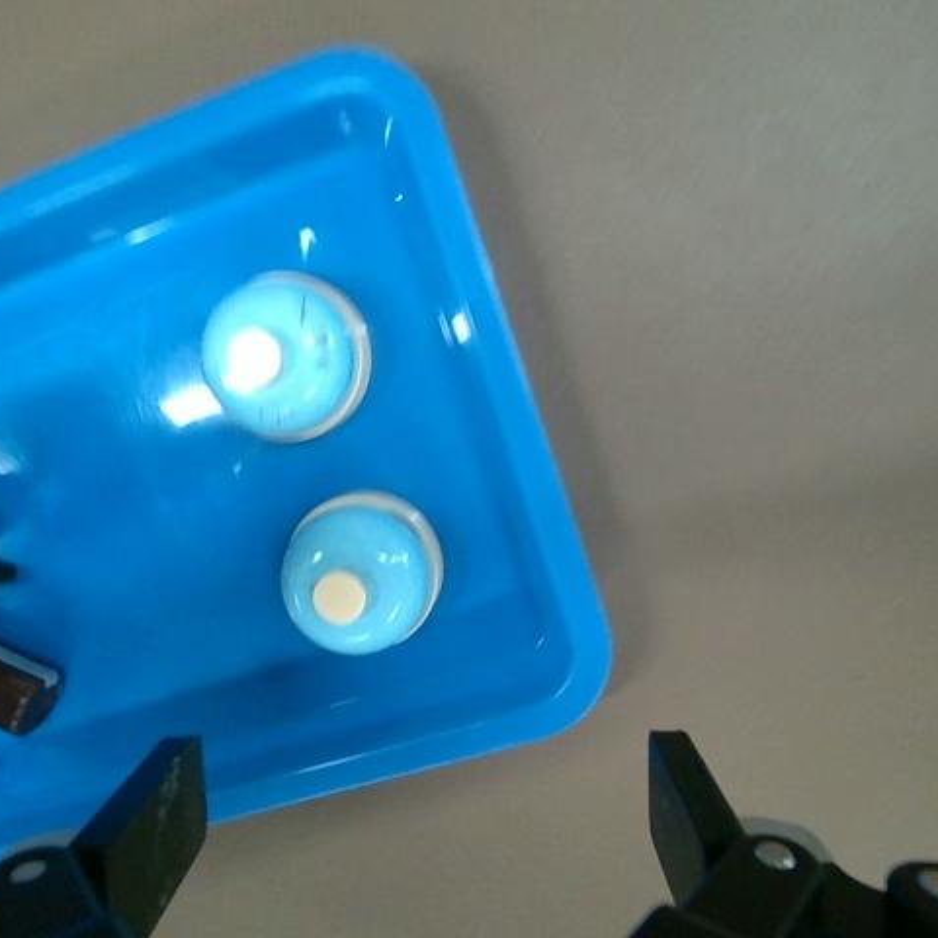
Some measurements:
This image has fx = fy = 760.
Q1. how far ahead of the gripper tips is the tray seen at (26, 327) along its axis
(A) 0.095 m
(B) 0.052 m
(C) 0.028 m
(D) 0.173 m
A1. D

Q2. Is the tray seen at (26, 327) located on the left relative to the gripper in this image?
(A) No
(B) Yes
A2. B

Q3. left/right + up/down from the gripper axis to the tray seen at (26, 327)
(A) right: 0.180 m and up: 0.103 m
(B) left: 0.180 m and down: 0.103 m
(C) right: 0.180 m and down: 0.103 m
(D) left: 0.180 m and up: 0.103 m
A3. D

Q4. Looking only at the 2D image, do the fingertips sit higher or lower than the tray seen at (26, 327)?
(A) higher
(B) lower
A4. B

